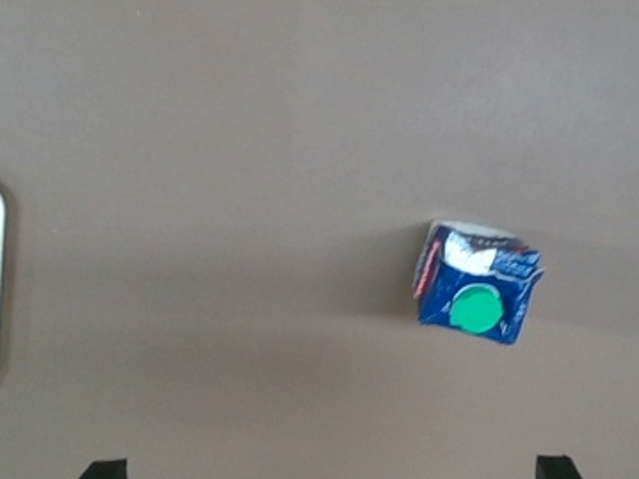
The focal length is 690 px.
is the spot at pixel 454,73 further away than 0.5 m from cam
yes
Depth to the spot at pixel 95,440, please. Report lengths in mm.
708 mm
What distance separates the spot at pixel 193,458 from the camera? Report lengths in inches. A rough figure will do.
27 in
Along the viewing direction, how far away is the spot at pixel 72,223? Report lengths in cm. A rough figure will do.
69 cm
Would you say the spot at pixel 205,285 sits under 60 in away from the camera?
yes
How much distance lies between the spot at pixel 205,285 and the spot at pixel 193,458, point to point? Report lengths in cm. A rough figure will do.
17 cm
